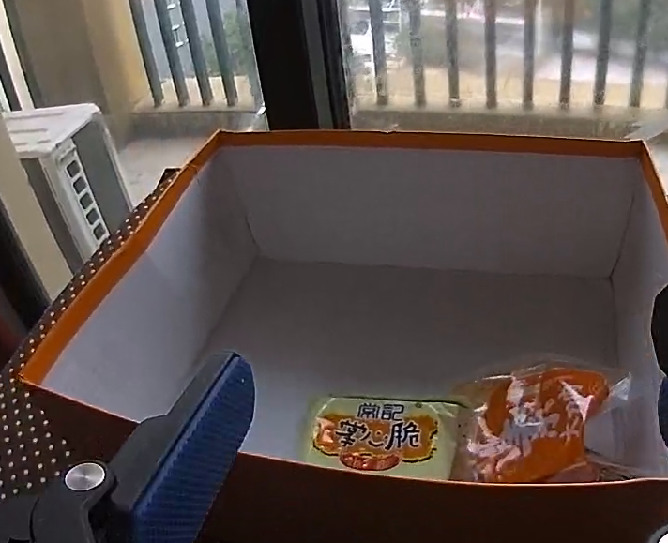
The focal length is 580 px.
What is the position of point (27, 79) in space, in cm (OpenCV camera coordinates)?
(-144.5, -80.6, 227.8)

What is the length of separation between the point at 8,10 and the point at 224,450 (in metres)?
2.680

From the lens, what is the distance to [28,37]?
2.136m

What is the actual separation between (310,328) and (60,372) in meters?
0.178

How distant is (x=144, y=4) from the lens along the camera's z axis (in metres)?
2.167

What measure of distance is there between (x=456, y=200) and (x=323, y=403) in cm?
15.4

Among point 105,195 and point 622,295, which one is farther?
point 105,195

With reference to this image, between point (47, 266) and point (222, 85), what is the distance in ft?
4.360

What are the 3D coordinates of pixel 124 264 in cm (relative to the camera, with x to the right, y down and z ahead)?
(-11.8, -0.1, 30.9)

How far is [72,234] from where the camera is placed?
58.41 inches

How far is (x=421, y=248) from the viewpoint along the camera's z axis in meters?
0.399

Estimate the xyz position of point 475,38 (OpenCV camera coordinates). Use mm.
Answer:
(158, -269, 617)

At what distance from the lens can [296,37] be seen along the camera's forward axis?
1.950 ft

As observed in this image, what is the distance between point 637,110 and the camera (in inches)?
24.00

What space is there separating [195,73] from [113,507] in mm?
2499

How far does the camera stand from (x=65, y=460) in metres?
0.333

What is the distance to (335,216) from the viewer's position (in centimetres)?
40.4

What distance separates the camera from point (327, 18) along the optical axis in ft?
2.037

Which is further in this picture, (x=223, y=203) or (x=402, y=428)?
(x=223, y=203)

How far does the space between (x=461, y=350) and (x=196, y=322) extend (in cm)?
17.2

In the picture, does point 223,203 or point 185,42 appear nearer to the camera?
point 223,203

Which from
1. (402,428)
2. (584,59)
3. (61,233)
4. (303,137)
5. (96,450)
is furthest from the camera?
(61,233)

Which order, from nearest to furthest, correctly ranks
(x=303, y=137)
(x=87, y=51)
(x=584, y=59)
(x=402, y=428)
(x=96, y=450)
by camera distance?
(x=96, y=450)
(x=402, y=428)
(x=303, y=137)
(x=584, y=59)
(x=87, y=51)
